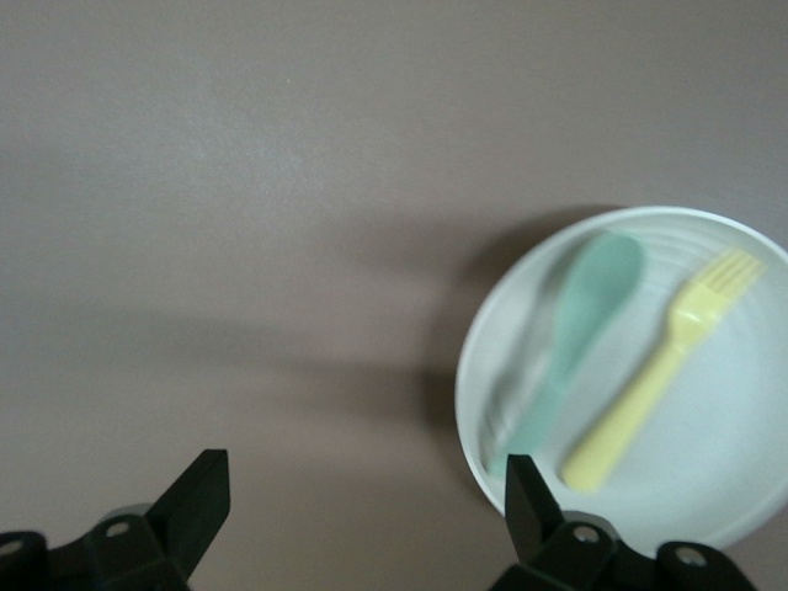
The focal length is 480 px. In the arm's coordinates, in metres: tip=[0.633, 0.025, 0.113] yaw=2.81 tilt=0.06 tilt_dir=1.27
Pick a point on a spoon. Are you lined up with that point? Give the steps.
Spoon: pixel (606, 271)
Spot straight below the gripper: (379, 379)
Gap right in the picture ≈ 0.124 m
Gap up in the picture ≈ 0.062 m
Picture right, in the arm's axes = (cos(yaw), sin(yaw)) = (cos(2.81), sin(2.81)) = (-0.946, 0.326)
Picture up, in the arm's axes = (-sin(yaw), cos(yaw)) = (-0.326, -0.946)
Move = gap right × picture right + gap up × picture up = 0.124 × (-0.946, 0.326) + 0.062 × (-0.326, -0.946) = (-0.138, -0.018) m
Target = tip + move = (0.633, 0.025) + (-0.138, -0.018) = (0.495, 0.007) m
Length of the move = √((-0.138)² + (-0.018)²) = 0.139 m
Lined up (within 0.02 m)? 0.139 ≥ 0.02, so no
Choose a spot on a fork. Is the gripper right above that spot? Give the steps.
Fork: pixel (707, 296)
Spot straight below the gripper: (379, 379)
Gap right in the picture ≈ 0.183 m
Gap up in the picture ≈ 0.046 m
Picture right, in the arm's axes = (cos(yaw), sin(yaw)) = (cos(2.81), sin(2.81)) = (-0.946, 0.326)
Picture up, in the arm's axes = (-sin(yaw), cos(yaw)) = (-0.326, -0.946)
Move = gap right × picture right + gap up × picture up = 0.183 × (-0.946, 0.326) + 0.046 × (-0.326, -0.946) = (-0.188, 0.016) m
Target = tip + move = (0.633, 0.025) + (-0.188, 0.016) = (0.445, 0.041) m
Length of the move = √((-0.188)² + 0.016²) = 0.189 m
Lined up (within 0.02 m)? 0.189 ≥ 0.02, so no
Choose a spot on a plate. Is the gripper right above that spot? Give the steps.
Plate: pixel (702, 477)
Spot straight below the gripper: (379, 379)
Gap right in the picture ≈ 0.194 m
Gap up in the picture ≈ -0.066 m
Picture right, in the arm's axes = (cos(yaw), sin(yaw)) = (cos(2.81), sin(2.81)) = (-0.946, 0.326)
Picture up, in the arm's axes = (-sin(yaw), cos(yaw)) = (-0.326, -0.946)
Move = gap right × picture right + gap up × picture up = 0.194 × (-0.946, 0.326) + (-0.066) × (-0.326, -0.946) = (-0.162, 0.126) m
Target = tip + move = (0.633, 0.025) + (-0.162, 0.126) = (0.471, 0.151) m
Length of the move = √((-0.162)² + 0.126²) = 0.205 m
Lined up (within 0.02 m)? 0.205 ≥ 0.02, so no
